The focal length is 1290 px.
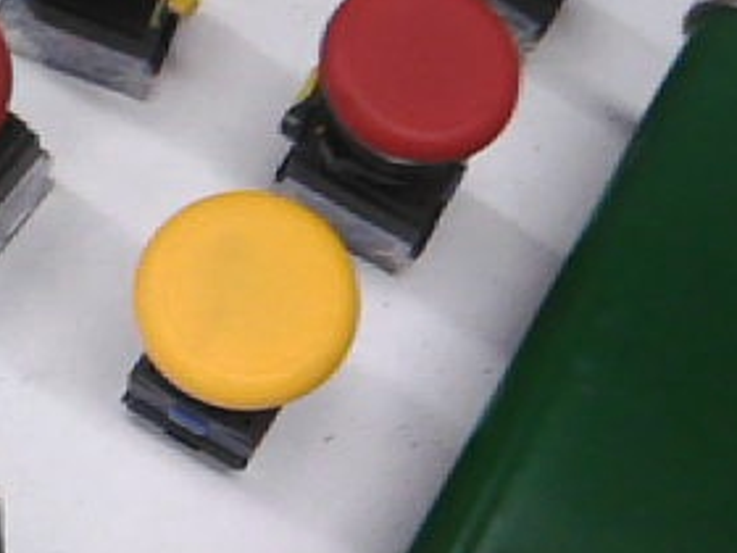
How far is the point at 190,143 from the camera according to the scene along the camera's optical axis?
30.4cm

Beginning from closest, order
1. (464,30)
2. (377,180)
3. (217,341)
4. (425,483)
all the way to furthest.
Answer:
(217,341), (464,30), (377,180), (425,483)

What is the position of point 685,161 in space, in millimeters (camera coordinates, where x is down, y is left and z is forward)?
(-22, -62, 249)

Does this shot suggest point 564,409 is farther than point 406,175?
No

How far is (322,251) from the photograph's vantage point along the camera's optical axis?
22.3cm

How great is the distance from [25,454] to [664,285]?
138 mm

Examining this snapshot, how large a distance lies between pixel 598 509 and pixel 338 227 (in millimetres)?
97

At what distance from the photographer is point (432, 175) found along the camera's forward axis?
264 millimetres

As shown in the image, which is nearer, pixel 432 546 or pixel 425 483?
pixel 432 546

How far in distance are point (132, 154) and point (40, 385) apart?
0.187ft

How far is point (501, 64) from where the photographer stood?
0.785ft

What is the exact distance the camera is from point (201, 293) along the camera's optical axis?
0.217 m

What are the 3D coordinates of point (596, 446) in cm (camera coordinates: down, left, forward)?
(3.0, -4.1, 22.8)

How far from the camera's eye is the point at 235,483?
28.4 centimetres

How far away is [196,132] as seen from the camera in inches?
11.99

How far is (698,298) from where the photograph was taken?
240 millimetres

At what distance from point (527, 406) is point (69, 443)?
0.105 meters

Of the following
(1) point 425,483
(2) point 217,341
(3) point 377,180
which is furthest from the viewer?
(1) point 425,483

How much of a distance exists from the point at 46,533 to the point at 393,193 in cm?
10.1

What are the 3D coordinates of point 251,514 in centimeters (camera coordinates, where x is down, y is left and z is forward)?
(5.2, 2.5, 28.2)

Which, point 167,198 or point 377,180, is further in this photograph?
point 167,198

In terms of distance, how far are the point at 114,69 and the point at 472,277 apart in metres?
0.094

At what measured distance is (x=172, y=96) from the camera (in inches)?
12.07
